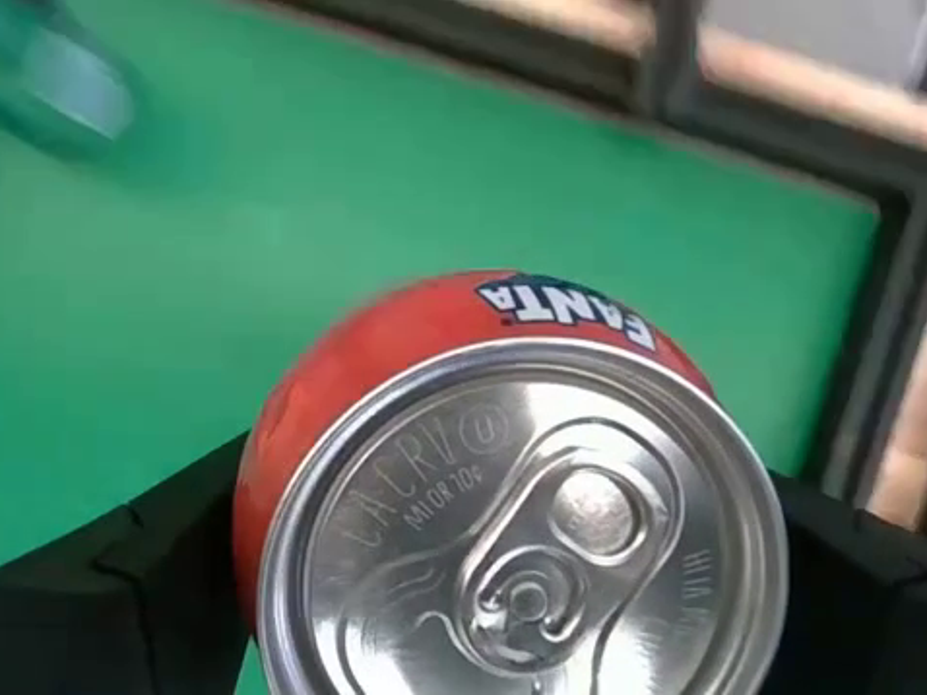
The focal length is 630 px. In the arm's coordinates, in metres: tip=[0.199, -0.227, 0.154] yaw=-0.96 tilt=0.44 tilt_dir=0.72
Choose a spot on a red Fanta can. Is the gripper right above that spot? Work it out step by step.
Red Fanta can: at (524, 480)
Going straight down, the gripper lands at: (475, 456)
Gap right in the image ≈ 0.003 m
Gap up in the image ≈ 0.002 m
Image right, in the arm's axes = (cos(yaw), sin(yaw)) = (cos(-0.96), sin(-0.96)) = (0.574, -0.819)
Image up, in the arm's axes = (-sin(yaw), cos(yaw)) = (0.819, 0.574)
Move = gap right · image right + gap up · image up = 0.003 · (0.574, -0.819) + 0.002 · (0.819, 0.574) = (0.003, -0.001) m
Goal = tip + move = (0.199, -0.227) + (0.003, -0.001) = (0.202, -0.228) m
Distance to move = √(0.003² + (-0.001)²) = 0.003 m
Lined up (within 0.02 m)? 0.003 < 0.02, so yes
